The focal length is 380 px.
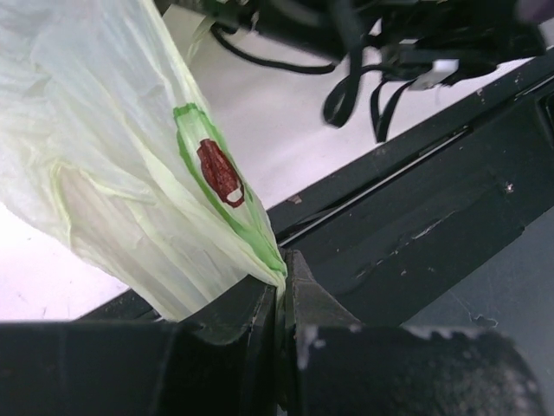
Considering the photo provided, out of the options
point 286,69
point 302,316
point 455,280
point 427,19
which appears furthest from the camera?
point 455,280

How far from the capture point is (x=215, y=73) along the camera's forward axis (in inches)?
12.57

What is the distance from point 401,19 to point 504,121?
28.8 centimetres

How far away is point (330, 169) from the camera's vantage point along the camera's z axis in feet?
1.16

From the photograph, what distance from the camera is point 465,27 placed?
168 mm

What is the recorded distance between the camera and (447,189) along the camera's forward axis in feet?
1.24

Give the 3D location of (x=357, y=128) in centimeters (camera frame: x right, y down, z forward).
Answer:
(7.7, -7.6, 35.6)

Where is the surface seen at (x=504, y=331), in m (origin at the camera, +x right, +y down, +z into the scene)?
(0.263, 0.142, 0.412)

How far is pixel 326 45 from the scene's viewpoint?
18.1 cm

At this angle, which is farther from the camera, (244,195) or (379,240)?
(379,240)

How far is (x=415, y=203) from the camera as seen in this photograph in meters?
0.37

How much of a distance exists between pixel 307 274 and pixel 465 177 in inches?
13.20

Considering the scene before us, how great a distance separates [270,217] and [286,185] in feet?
0.10

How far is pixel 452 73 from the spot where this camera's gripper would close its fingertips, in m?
0.12

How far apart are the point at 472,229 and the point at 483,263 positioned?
0.04m

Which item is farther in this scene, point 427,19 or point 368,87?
point 368,87

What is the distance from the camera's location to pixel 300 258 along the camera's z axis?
0.13m

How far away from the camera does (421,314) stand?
1.253 ft

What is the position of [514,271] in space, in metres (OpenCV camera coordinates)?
(0.274, 0.073, 0.411)

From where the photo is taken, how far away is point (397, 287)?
37.2 centimetres

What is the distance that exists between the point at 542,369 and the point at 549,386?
1.04 inches

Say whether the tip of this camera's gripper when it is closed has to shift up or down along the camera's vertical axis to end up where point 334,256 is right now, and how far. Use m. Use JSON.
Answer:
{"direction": "down", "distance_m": 0.027}

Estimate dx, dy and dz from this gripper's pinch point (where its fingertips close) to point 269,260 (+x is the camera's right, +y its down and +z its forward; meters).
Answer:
(-0.006, -0.002, -0.028)

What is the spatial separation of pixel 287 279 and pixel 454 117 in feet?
1.14

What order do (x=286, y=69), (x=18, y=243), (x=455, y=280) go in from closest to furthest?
(x=18, y=243) < (x=286, y=69) < (x=455, y=280)

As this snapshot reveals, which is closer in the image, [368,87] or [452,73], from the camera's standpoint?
[452,73]

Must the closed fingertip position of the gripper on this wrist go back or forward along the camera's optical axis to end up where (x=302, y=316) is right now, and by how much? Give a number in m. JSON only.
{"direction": "back", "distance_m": 0.070}
